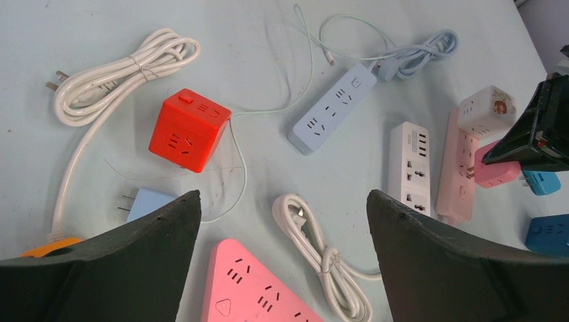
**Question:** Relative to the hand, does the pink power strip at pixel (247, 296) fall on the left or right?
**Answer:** left

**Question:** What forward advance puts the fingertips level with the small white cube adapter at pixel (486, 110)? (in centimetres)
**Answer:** 24.6

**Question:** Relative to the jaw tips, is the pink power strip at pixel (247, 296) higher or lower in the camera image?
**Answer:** lower

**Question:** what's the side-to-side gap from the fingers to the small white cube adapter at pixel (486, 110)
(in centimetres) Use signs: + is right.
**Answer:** 29.7

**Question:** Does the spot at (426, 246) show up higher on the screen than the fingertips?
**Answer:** no

